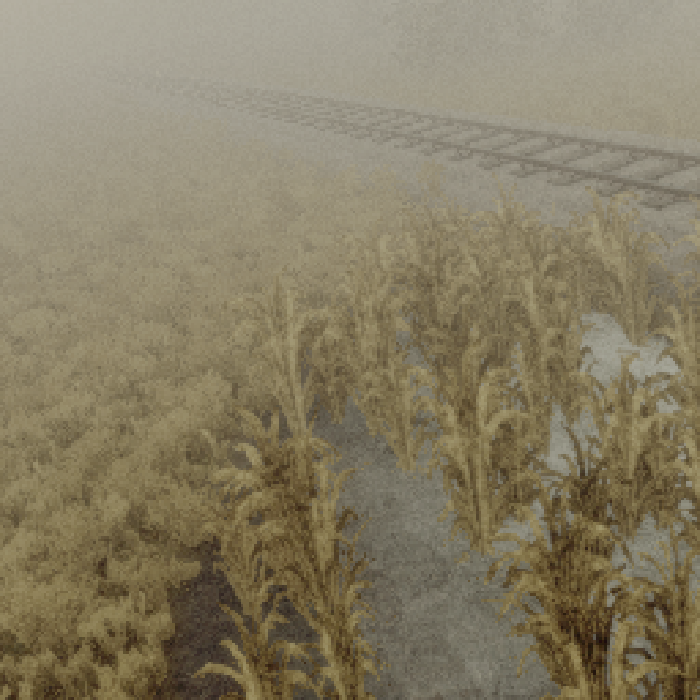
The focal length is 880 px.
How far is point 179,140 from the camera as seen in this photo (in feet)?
95.0

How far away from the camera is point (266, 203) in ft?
63.2

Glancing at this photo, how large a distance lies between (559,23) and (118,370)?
34980 mm

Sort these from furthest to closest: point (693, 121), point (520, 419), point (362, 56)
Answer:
point (362, 56) > point (693, 121) > point (520, 419)

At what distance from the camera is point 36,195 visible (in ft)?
79.7

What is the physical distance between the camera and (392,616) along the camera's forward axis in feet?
25.1

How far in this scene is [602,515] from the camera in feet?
23.0

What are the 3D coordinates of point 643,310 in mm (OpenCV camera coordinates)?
(3654, -527, 10494)

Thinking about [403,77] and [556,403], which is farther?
[403,77]

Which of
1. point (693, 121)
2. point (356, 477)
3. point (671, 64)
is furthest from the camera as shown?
point (671, 64)

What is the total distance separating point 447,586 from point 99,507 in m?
3.73

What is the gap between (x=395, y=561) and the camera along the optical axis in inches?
325

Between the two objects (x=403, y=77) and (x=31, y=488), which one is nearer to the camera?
(x=31, y=488)

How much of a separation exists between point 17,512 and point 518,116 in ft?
56.0

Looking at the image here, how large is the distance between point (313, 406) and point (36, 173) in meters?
20.0

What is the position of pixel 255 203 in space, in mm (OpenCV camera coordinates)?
(-2003, -3335, 19362)

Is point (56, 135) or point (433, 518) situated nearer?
point (433, 518)

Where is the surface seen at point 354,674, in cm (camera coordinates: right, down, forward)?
(7, 213, 632)

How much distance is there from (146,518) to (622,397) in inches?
188

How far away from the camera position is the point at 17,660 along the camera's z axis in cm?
822
